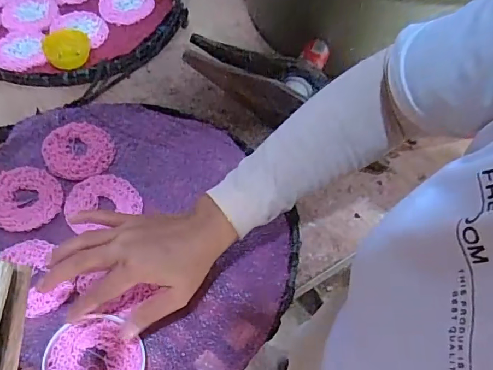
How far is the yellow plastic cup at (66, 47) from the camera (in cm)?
57.1
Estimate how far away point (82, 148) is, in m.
0.497
